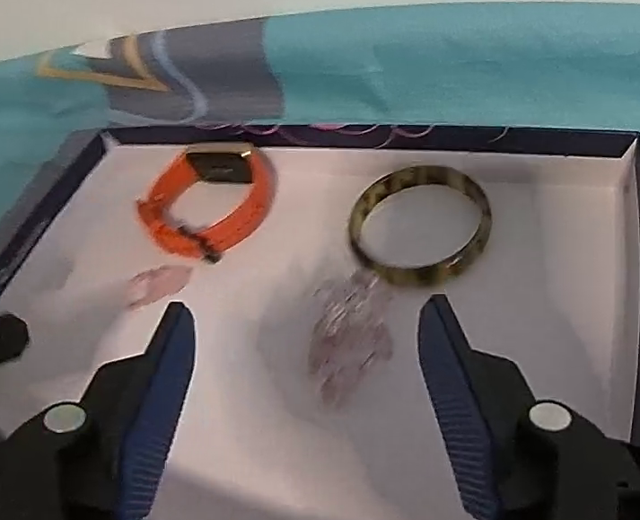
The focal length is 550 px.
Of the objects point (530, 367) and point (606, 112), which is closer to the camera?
point (530, 367)

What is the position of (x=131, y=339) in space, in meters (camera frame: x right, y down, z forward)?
(-0.086, 0.039, 0.242)

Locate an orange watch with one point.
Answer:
[212,208]

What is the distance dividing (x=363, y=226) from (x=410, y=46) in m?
0.11

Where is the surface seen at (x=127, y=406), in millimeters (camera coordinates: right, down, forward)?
(-31, 25, 85)

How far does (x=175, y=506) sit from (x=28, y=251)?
0.565 ft

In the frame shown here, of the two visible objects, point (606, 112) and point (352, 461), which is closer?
point (352, 461)

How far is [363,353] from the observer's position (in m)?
0.21

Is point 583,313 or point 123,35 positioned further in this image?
point 123,35

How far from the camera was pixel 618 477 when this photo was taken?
0.07 m

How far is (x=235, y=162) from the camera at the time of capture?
0.27m

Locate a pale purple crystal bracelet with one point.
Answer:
[351, 334]

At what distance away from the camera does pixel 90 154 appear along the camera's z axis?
0.31 meters

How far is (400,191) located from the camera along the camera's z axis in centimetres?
24.9

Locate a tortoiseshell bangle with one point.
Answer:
[420,231]

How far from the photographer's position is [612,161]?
20.3cm

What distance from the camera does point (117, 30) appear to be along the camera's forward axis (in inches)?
14.92

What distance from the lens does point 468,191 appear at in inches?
9.21

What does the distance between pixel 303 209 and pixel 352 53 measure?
101 millimetres

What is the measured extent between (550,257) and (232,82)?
23.6 cm
